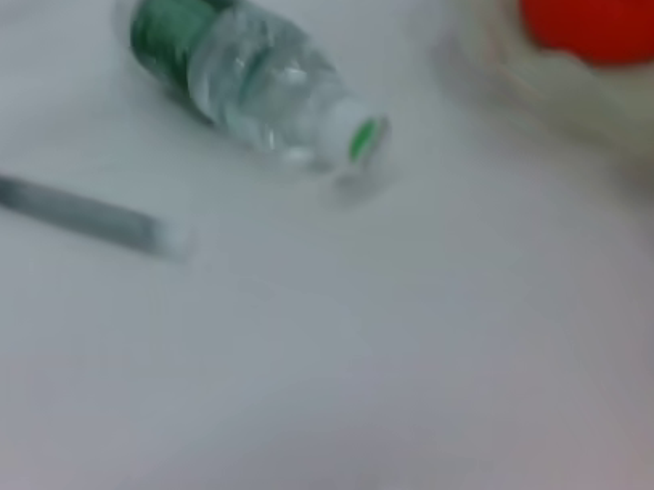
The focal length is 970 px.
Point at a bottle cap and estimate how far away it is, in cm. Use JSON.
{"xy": [352, 132], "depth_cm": 42.4}
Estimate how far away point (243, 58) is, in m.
0.465
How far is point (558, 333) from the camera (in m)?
0.373
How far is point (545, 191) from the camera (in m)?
0.435
